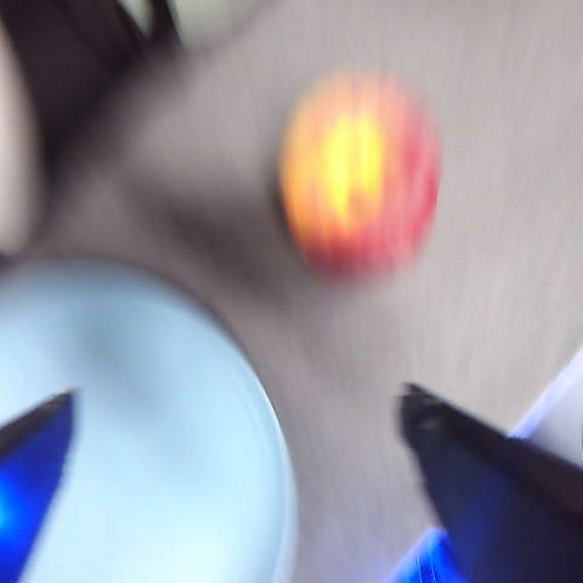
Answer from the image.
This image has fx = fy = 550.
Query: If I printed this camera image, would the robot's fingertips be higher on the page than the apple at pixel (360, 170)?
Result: no
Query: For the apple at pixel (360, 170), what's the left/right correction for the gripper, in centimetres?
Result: right 5.0 centimetres
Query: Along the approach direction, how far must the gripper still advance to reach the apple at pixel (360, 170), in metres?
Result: 0.122 metres
